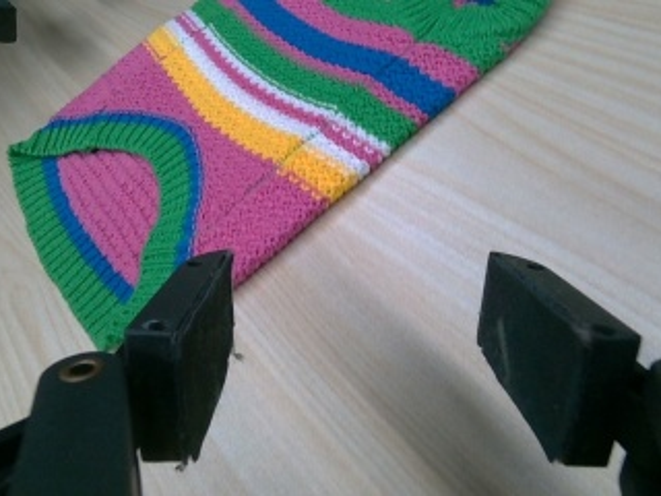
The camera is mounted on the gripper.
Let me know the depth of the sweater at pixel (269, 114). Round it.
19 centimetres
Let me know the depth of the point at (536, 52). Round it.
18 centimetres
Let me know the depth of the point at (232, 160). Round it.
19 centimetres
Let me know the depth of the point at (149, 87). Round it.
22 centimetres
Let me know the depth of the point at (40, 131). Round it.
23 centimetres
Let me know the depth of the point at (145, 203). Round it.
19 centimetres
